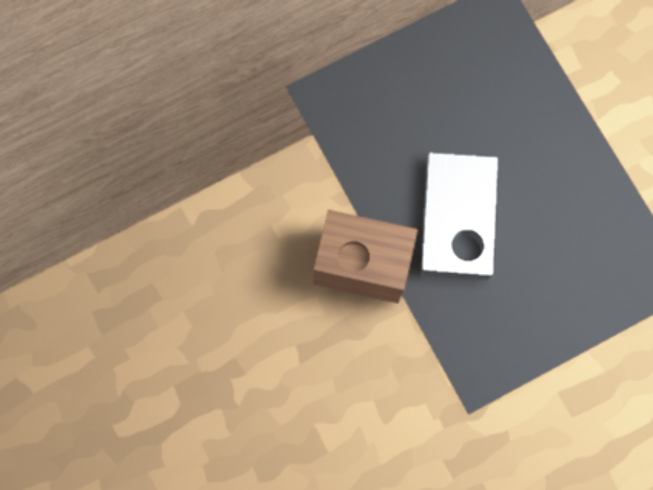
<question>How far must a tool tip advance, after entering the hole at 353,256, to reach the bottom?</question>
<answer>1.2 cm</answer>
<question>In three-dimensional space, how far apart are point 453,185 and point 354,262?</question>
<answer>14.2 cm</answer>
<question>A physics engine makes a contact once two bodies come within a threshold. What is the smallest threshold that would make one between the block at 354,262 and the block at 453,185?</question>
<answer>1.1 cm</answer>
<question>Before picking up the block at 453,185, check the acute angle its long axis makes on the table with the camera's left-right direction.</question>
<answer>86°</answer>
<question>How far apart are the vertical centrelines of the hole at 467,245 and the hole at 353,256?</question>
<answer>12.2 cm</answer>
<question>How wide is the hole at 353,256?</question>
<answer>3.2 cm</answer>
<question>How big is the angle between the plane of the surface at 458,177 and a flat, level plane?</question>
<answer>0°</answer>
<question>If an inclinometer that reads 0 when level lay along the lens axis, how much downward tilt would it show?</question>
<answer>76°</answer>
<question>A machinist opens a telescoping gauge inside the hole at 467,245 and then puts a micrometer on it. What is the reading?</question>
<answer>3.6 cm</answer>
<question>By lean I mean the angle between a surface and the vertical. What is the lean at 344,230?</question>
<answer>90°</answer>
